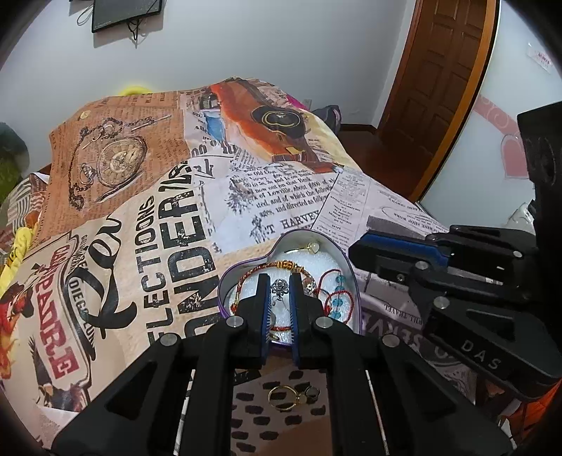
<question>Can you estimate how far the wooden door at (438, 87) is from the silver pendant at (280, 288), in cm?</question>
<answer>193.2</answer>
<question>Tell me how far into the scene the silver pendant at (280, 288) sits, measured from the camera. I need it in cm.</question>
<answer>15.2</answer>
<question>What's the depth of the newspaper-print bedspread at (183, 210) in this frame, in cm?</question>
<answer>19.8</answer>
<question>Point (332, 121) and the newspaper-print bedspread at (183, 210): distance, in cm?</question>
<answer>142.2</answer>
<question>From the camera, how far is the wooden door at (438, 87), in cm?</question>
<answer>109.2</answer>
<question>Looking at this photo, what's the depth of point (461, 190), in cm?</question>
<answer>81.0</answer>
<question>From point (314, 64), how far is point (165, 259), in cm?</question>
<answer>161.8</answer>
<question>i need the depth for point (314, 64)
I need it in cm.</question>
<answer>121.7</answer>
